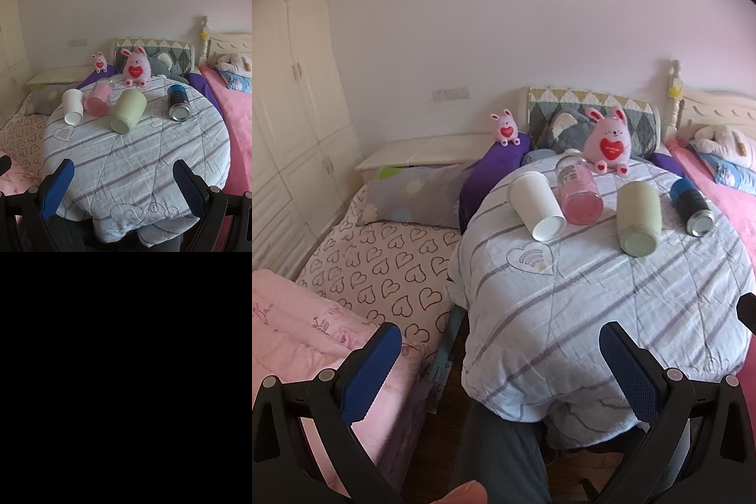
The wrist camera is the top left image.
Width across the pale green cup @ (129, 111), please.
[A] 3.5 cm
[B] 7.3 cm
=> B
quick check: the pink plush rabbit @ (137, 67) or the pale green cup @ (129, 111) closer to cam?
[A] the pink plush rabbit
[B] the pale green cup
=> B
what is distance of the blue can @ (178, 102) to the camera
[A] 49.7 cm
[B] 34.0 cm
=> B
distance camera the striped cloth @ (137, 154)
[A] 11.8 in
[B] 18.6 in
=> A
